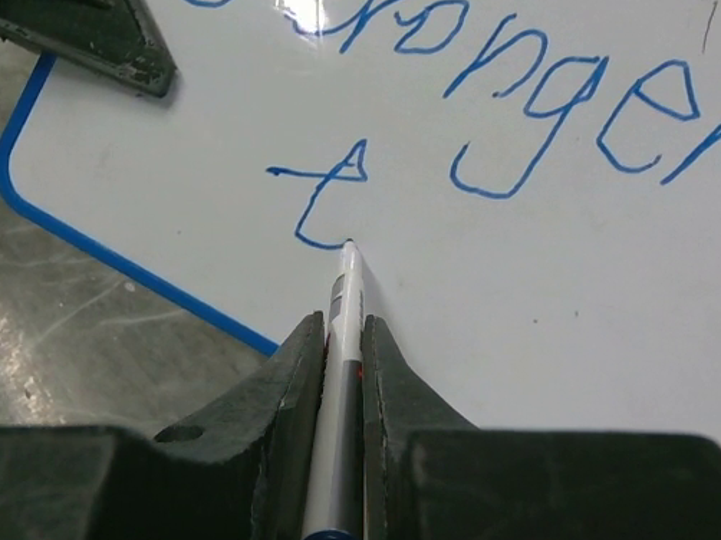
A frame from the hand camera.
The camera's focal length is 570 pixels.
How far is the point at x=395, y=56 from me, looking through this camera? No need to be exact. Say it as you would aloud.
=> Two hundred ten millimetres
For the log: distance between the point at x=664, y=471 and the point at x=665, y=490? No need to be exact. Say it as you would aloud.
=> One millimetre
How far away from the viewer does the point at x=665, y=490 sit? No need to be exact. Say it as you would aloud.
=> Thirty-two millimetres
